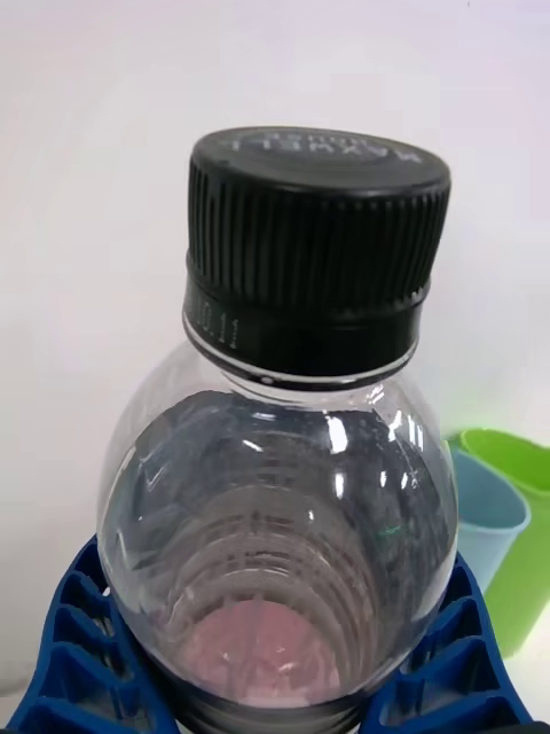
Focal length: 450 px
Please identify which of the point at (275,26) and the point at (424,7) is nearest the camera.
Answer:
the point at (275,26)
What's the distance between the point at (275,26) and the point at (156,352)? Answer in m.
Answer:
approximately 0.230 meters
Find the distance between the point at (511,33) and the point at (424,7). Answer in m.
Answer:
approximately 0.102 meters
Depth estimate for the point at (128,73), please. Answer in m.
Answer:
approximately 0.259 meters
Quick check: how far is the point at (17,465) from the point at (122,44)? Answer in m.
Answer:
approximately 0.271 meters
